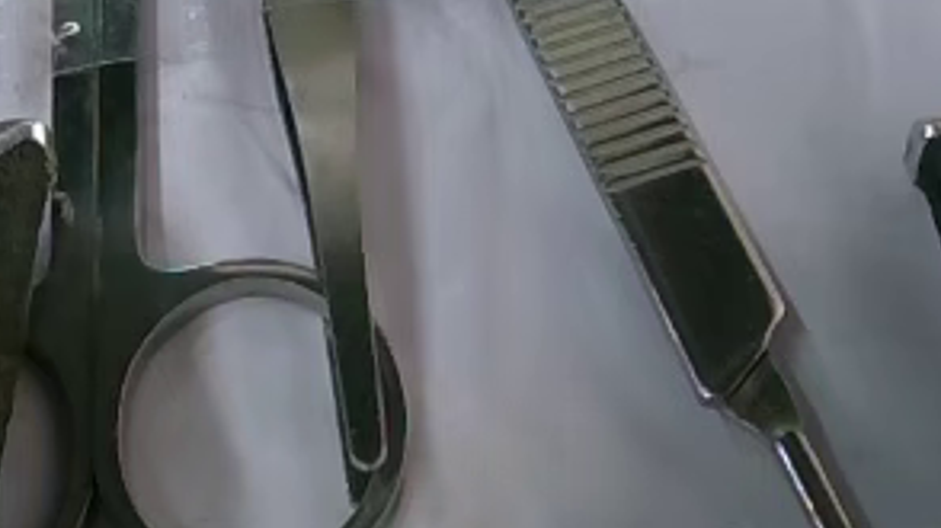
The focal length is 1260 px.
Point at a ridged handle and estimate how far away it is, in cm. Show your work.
Position in the image: (600, 136)
Endpoints: (598, 191), (699, 141)
Apparent span = sqrt((699 - 598)^2 + (191 - 141)^2) = 113 px
Actual span: about 1.0 cm
Depth = focal length * actual span / apparent span = 1260 * 1.0 / 113 = 11.2 cm
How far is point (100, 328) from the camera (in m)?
0.10
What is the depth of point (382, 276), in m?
0.10
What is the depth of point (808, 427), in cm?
9.2
